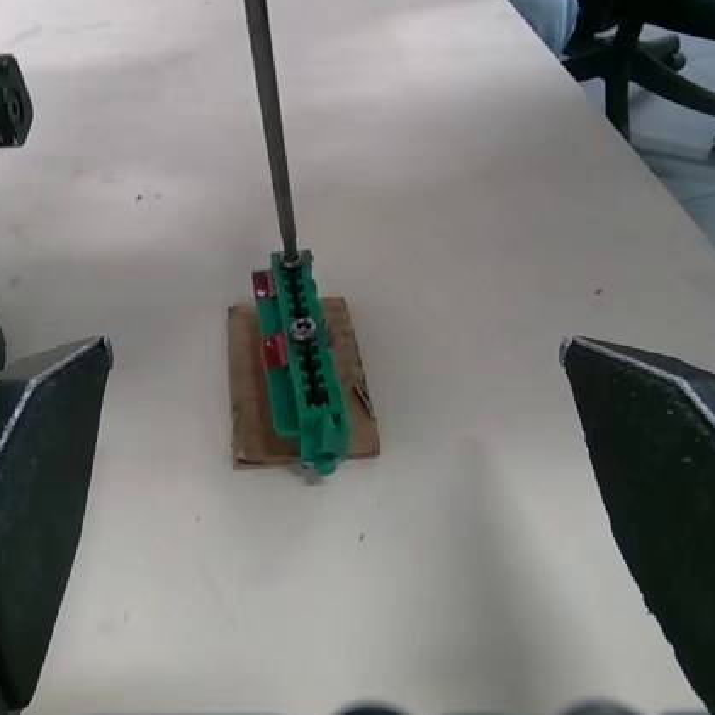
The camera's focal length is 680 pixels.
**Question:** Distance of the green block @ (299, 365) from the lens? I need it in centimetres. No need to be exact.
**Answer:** Roughly 13 centimetres from the viewpoint.

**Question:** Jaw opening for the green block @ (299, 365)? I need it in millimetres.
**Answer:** Close to 14 millimetres.

